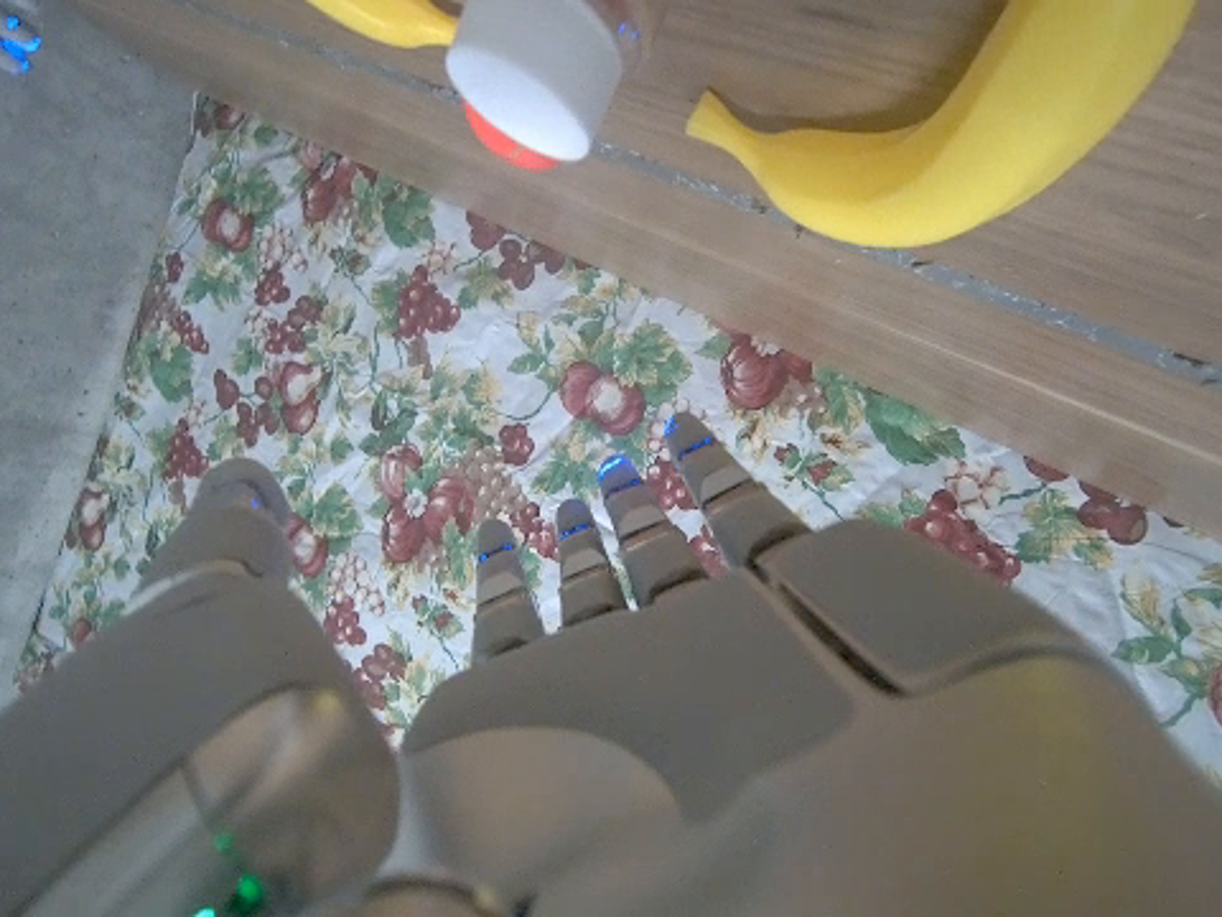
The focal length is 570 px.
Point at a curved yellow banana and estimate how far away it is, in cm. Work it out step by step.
Pixel: (897, 189)
Opposite edges: (760, 185), (1162, 65)
Size in pixels = √((1162 − 760)² + (185 − 65)²) = 420 px
Physical size ≈ 12.4 cm
Depth = focal length × physical size / size in pixels = 570 × 12.4 / 420 = 16.8 cm
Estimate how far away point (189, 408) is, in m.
0.791
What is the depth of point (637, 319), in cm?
58.5
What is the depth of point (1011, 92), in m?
0.126
